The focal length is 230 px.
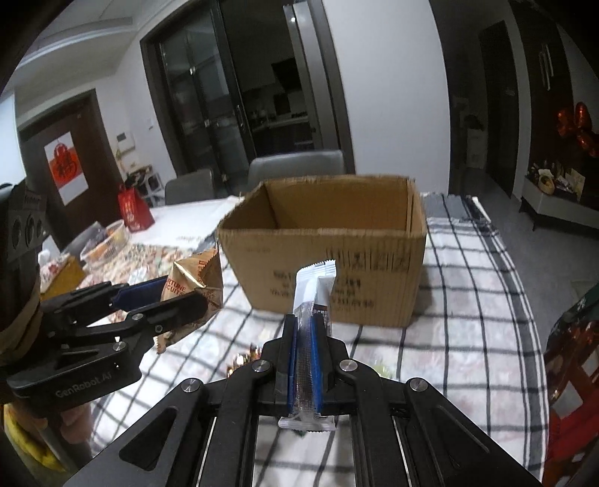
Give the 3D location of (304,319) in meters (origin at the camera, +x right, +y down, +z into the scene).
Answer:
(0.001, 0.033, 0.121)

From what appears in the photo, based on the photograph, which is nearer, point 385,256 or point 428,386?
point 428,386

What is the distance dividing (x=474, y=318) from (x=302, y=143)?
3440 millimetres

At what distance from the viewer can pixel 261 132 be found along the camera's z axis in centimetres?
316.2

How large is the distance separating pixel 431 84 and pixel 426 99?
0.307ft

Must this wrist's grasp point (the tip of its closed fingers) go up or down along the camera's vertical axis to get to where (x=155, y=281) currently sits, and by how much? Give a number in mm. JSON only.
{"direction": "up", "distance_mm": 19}

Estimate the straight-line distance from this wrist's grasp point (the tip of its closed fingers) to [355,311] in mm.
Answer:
159

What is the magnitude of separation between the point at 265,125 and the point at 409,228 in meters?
3.546

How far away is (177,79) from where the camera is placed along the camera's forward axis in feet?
4.150

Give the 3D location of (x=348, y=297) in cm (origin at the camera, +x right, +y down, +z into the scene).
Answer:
(5.2, 4.5, 25.8)

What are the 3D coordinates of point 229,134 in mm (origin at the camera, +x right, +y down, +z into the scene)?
(-559, -946, 1524)

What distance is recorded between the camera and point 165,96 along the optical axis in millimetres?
1374

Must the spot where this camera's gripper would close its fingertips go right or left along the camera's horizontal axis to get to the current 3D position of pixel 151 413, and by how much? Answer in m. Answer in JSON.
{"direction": "left", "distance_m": 0.048}

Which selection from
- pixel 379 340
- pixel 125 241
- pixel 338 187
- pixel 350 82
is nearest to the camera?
pixel 379 340

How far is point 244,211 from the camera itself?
0.314 meters

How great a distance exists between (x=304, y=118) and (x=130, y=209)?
2883 mm

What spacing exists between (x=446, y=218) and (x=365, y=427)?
51.8 centimetres

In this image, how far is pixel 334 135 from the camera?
1.305 m

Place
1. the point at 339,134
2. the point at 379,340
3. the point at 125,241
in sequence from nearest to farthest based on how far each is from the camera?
the point at 379,340 → the point at 125,241 → the point at 339,134

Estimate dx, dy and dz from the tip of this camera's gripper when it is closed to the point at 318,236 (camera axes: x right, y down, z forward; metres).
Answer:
(0.014, -0.057, 0.083)

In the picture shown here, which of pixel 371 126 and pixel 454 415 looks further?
pixel 371 126

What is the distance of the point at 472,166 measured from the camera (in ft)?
7.963

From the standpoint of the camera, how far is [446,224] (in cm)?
42.5

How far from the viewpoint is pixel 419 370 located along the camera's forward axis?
0.728 ft

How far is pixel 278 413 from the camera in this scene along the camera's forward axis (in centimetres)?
6.5

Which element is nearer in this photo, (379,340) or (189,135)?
(379,340)

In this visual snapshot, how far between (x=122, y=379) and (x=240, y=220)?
0.859 ft
